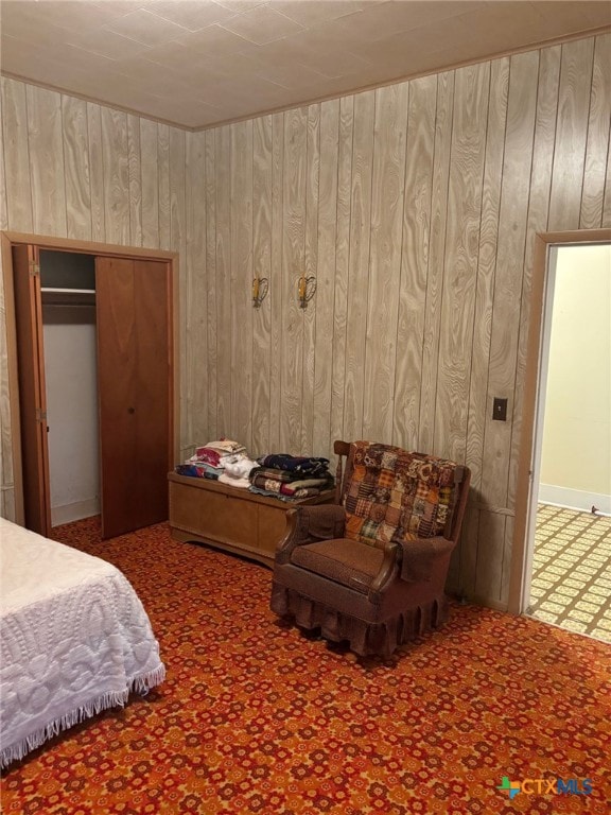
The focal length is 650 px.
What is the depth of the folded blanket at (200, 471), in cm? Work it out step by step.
Endpoints: (176, 467), (220, 473)
Physical size ≈ 30.7 cm
Apparent size = √((220 − 176)² + (473 − 467)²) = 44 px
Depth = focal length × physical size / apparent size = 650 × 30.7 / 44 = 453.5 cm
